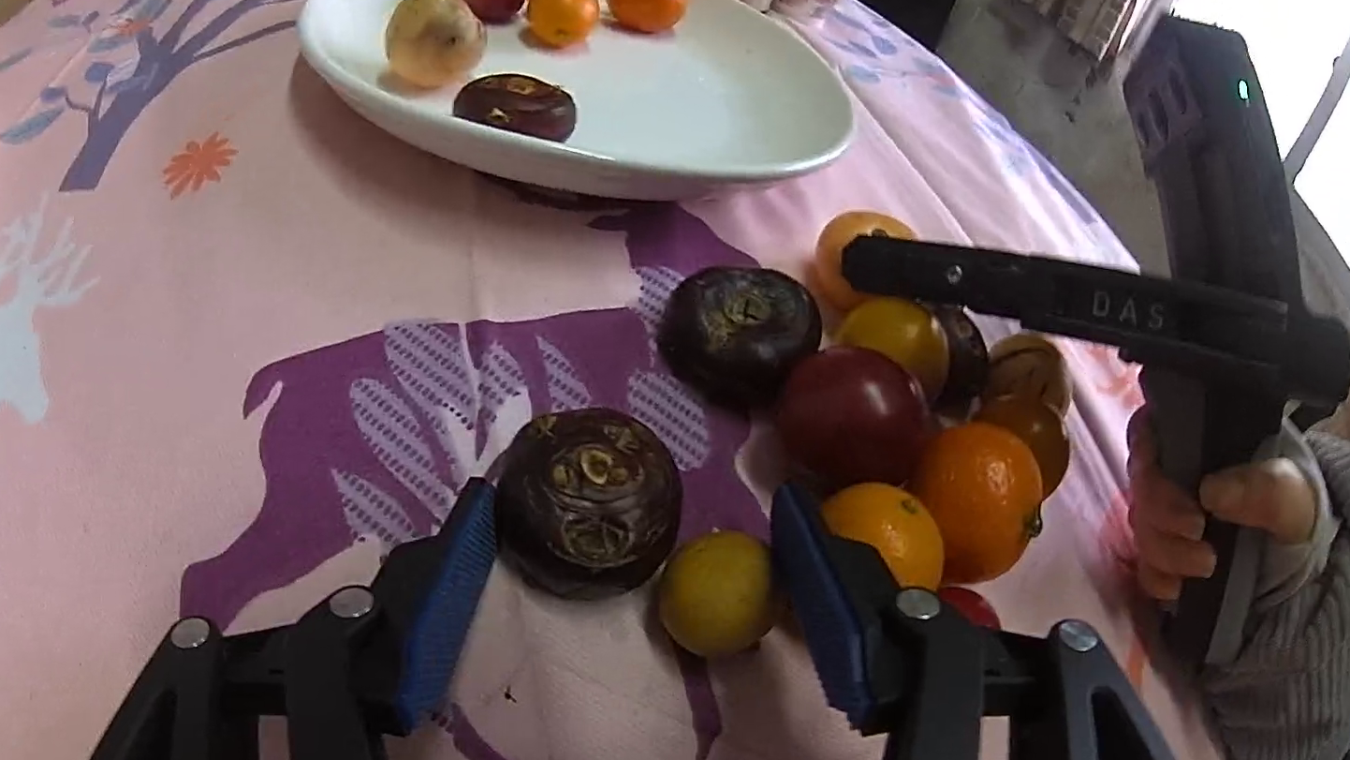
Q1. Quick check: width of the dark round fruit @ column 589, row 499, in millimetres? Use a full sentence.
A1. Width-wise, the dark round fruit @ column 589, row 499 comes in at 38 mm.

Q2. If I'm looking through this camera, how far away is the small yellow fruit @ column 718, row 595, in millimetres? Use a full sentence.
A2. From the viewpoint of this photo, the small yellow fruit @ column 718, row 595 is 106 mm away.

